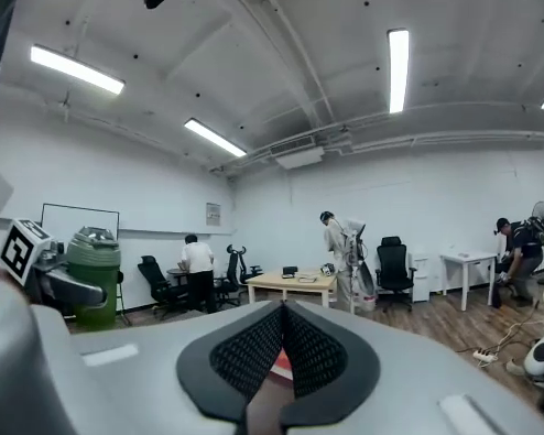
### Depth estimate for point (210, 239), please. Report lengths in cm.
About 406.9 centimetres.

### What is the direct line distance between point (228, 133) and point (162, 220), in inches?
About 87.2 inches.

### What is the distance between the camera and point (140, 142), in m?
About 2.656 metres.

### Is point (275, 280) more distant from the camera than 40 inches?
Yes.

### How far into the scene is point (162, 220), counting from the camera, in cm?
About 303.2 centimetres.

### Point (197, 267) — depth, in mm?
About 2437 millimetres.

